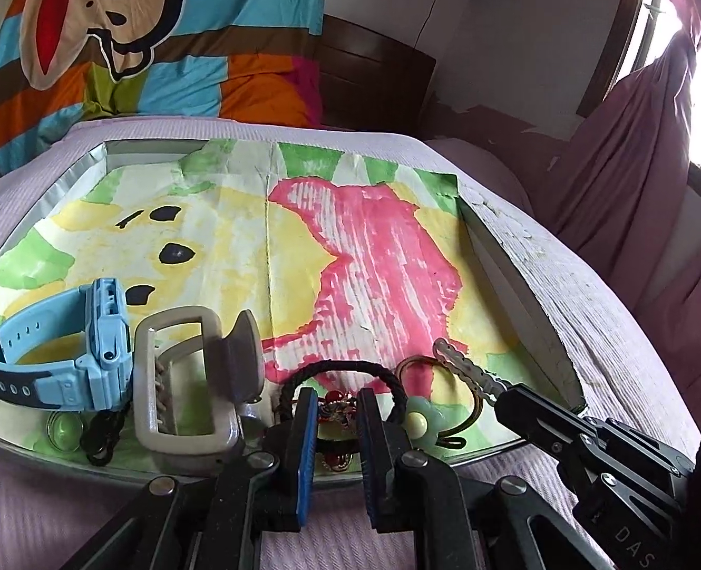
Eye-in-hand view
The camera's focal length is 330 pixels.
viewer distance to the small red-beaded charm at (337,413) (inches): 5.3
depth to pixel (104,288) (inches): 4.0
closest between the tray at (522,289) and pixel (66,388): pixel (66,388)
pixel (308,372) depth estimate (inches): 6.0
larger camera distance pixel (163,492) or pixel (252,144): pixel (252,144)
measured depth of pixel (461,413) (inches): 6.4
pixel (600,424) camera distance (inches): 4.6
